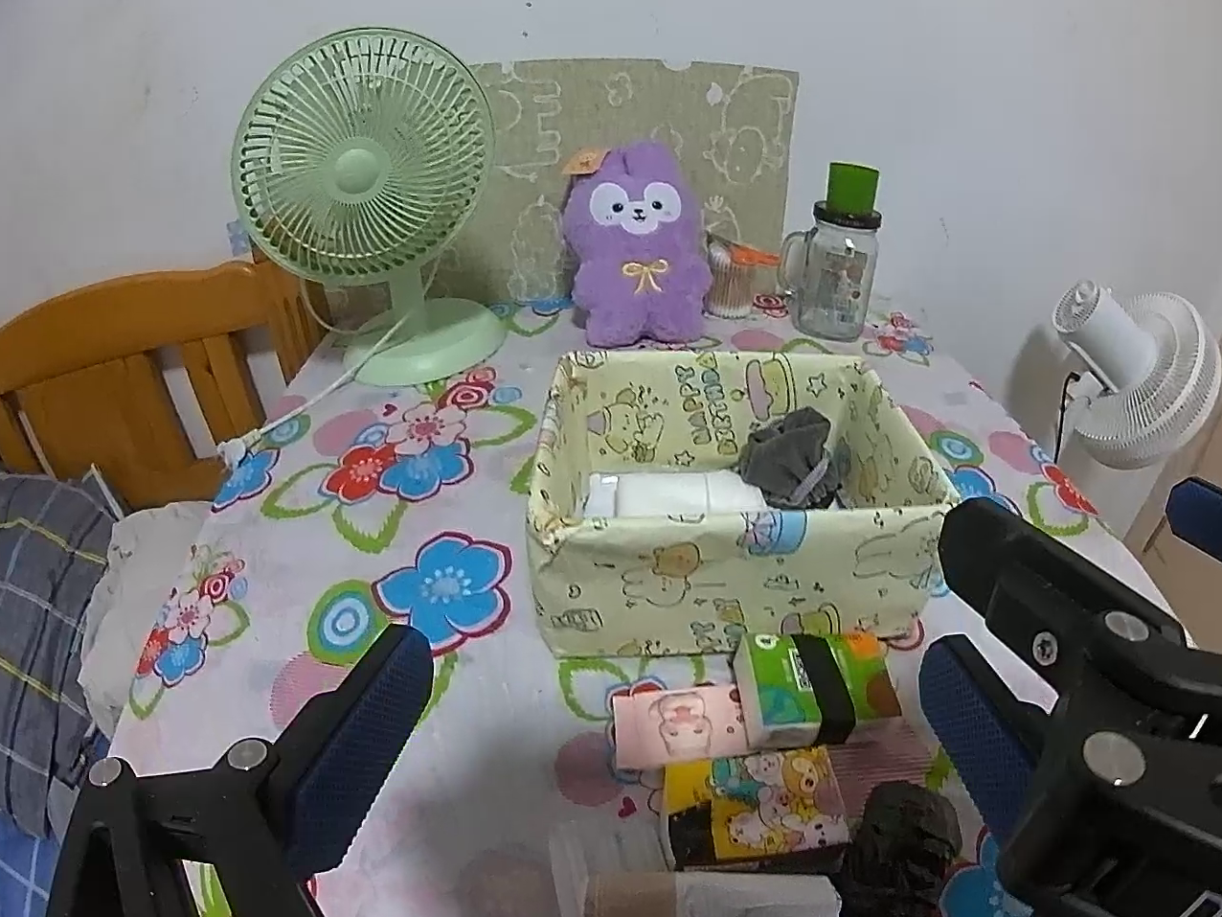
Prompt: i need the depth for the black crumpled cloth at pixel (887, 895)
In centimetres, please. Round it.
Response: About 17 cm

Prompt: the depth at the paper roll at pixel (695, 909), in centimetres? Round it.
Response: About 17 cm

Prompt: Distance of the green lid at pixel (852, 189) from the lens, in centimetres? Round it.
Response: About 53 cm

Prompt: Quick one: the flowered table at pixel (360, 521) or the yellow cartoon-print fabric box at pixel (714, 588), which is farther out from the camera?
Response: The flowered table

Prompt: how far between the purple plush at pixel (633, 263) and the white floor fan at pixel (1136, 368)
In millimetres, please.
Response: About 701 mm

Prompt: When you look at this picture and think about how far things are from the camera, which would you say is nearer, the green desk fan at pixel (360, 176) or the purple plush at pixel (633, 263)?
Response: The green desk fan

